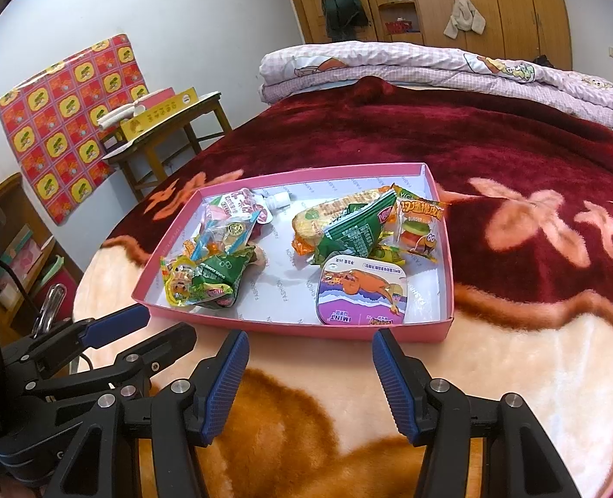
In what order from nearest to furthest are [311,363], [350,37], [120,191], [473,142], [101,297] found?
[311,363], [101,297], [473,142], [120,191], [350,37]

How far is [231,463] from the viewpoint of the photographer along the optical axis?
0.434ft

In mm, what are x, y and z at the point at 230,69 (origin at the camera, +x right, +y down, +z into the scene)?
(-634, -1496, 1779)

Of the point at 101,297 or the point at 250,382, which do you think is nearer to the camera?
the point at 250,382

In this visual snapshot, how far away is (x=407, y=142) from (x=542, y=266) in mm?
285

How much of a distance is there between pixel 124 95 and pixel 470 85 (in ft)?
5.48

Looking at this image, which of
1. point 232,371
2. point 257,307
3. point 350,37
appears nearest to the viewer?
point 232,371

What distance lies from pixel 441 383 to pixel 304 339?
0.13 m

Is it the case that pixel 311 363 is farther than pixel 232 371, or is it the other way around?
pixel 311 363

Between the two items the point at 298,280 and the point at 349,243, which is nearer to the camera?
the point at 349,243

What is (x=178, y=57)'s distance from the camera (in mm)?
1323

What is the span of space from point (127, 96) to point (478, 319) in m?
1.75

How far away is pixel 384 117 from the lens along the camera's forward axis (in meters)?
0.48

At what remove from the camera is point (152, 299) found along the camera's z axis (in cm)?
25.0

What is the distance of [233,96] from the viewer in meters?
1.89

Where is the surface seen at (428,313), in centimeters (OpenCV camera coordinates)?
(8.7, 4.5, 17.1)

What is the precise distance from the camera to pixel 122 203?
1201 mm

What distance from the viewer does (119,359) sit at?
97mm

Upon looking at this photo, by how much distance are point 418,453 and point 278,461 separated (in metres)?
0.09

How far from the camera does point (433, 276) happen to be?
190 mm

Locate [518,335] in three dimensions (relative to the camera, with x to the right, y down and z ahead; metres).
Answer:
(0.149, 0.059, 0.137)

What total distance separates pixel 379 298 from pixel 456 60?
3.203 ft

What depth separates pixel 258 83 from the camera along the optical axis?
6.938ft
